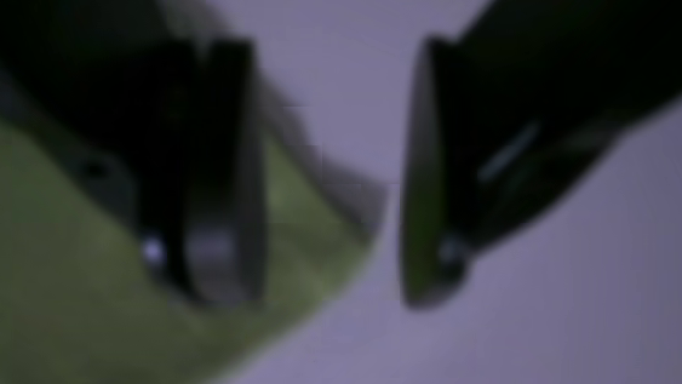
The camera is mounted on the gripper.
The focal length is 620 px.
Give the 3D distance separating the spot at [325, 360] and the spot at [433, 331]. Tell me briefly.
~3.9 centimeters

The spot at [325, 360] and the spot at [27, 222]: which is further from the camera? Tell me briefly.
The spot at [325, 360] is farther.

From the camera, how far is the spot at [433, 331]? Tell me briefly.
Approximately 21.2 centimeters.

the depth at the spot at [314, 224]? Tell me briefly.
It's about 19.3 centimeters away.

